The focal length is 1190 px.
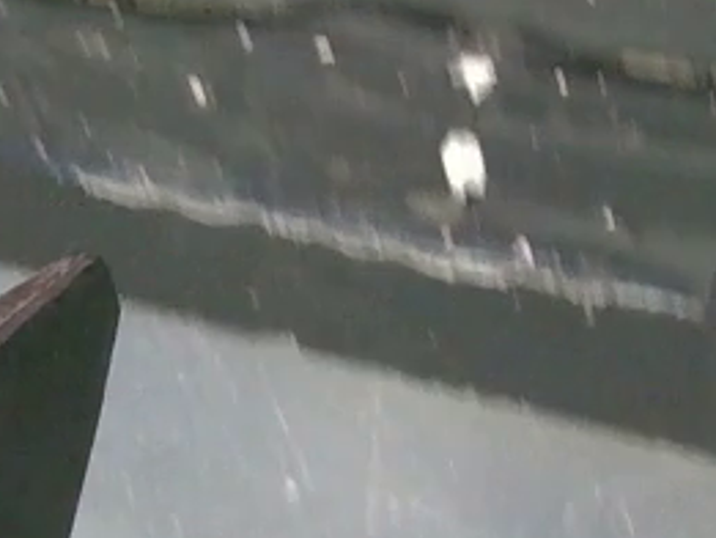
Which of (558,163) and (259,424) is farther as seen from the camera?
(259,424)

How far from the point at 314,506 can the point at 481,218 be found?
16.8 cm

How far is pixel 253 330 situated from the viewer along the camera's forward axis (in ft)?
1.380

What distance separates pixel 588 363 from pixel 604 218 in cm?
5.2

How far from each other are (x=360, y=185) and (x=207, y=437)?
0.156 m

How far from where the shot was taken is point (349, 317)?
39.3 centimetres

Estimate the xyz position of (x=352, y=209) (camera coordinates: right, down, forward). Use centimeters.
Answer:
(-0.1, -1.9, 36.6)

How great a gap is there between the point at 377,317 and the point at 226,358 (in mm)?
76

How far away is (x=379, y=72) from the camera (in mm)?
333

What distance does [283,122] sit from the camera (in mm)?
362

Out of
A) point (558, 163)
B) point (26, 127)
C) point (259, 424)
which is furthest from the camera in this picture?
point (259, 424)

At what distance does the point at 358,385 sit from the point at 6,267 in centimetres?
15.6

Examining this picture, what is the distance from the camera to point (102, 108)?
0.397m

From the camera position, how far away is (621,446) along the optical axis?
0.367 metres

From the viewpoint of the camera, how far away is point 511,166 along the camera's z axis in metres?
0.329

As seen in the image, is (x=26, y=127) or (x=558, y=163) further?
(x=26, y=127)

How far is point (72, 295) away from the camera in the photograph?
0.448ft

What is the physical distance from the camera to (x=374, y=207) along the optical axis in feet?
1.187

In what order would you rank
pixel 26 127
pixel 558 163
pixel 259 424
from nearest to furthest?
pixel 558 163 < pixel 26 127 < pixel 259 424

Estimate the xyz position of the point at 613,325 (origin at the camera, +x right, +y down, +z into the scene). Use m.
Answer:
(0.074, 0.016, 0.341)

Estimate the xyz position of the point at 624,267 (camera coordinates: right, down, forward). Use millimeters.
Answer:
(74, -1, 328)

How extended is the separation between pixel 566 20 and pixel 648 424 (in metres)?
0.130
